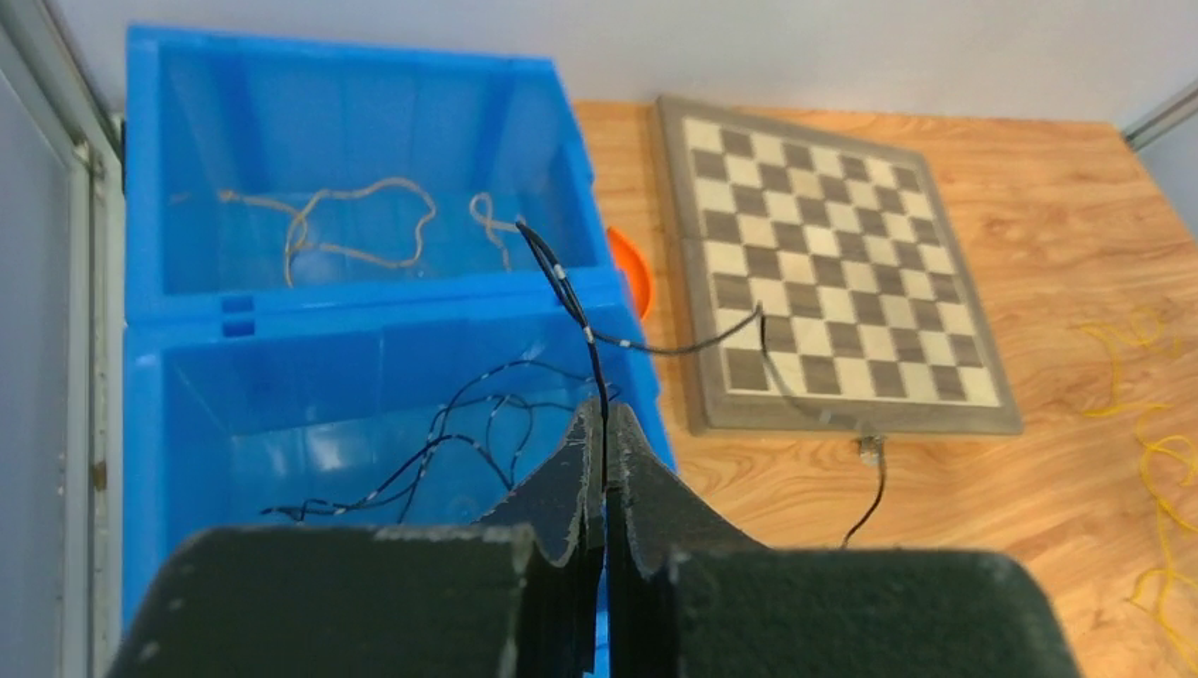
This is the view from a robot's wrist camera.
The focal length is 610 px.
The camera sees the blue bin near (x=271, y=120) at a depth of 32.8 cm.
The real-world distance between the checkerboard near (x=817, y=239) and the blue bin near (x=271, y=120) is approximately 39.0 cm.
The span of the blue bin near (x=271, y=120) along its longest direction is 24.6 cm.
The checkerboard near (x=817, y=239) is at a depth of 49.4 cm.
